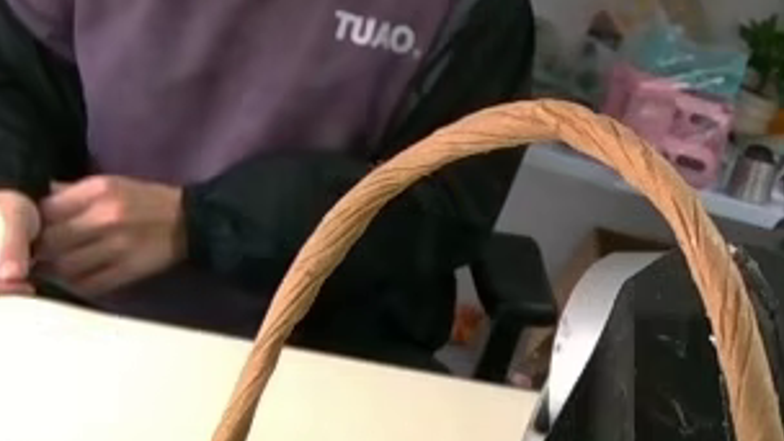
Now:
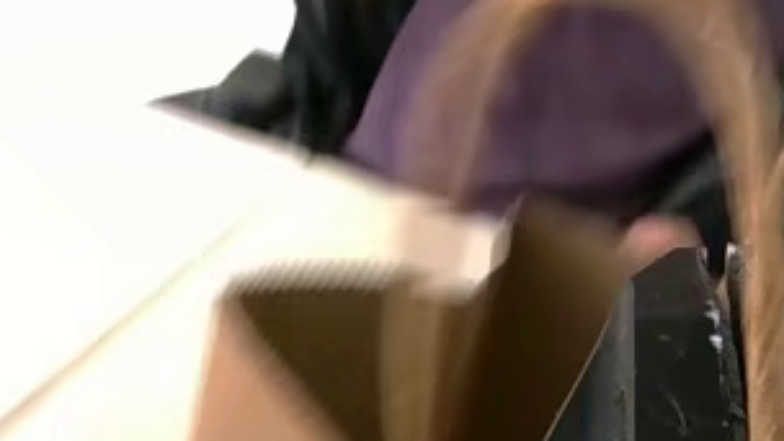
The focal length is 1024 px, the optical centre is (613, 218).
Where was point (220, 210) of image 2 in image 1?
out of view
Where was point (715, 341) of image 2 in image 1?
on the gripper
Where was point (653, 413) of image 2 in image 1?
on the gripper
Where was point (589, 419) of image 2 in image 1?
on the gripper
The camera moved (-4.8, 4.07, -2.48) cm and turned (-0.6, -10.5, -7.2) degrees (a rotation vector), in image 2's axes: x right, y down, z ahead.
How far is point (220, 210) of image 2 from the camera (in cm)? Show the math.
In image 1: out of view, so can't triangulate
Depth: about 56.2 cm
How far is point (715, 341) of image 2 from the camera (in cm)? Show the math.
In image 1: it moves with the camera, so can't triangulate
Depth: about 7.3 cm
